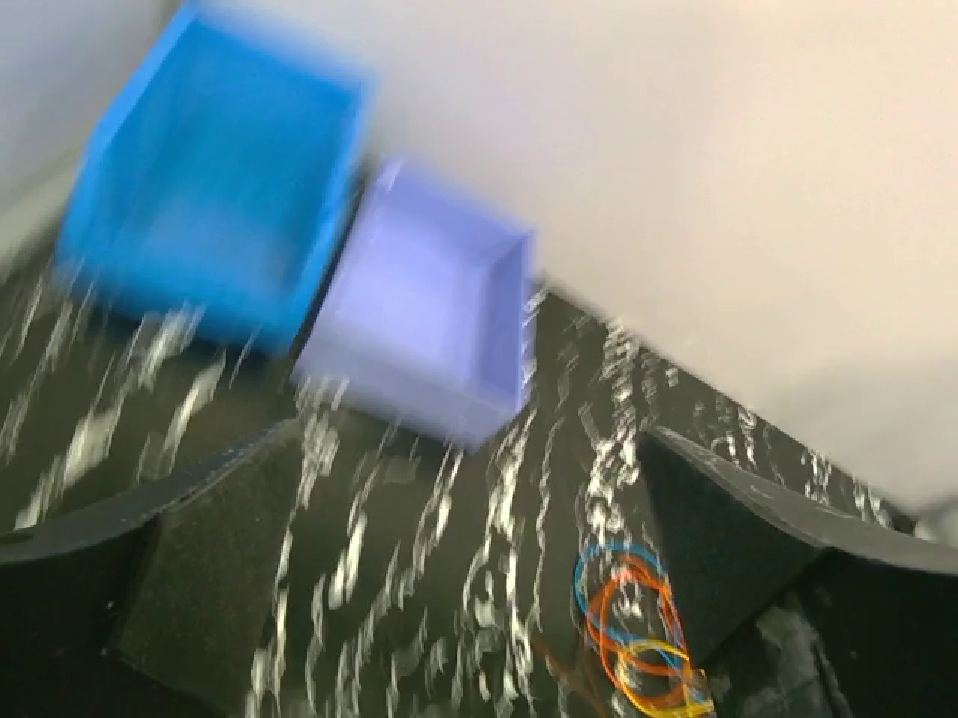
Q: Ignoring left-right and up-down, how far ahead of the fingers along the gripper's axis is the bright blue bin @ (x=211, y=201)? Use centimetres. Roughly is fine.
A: It's 33 centimetres.
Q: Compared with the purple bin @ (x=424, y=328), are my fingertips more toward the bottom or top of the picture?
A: The fingertips are nearer the bottom of the picture than the purple bin @ (x=424, y=328).
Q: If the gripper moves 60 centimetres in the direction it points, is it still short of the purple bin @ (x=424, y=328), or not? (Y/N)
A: N
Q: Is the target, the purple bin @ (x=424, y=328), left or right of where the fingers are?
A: It's left for the purple bin @ (x=424, y=328).
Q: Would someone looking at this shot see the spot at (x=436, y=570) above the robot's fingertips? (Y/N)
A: N.
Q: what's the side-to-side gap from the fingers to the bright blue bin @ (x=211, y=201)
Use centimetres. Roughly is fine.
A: Best guess: 22 centimetres to the left.
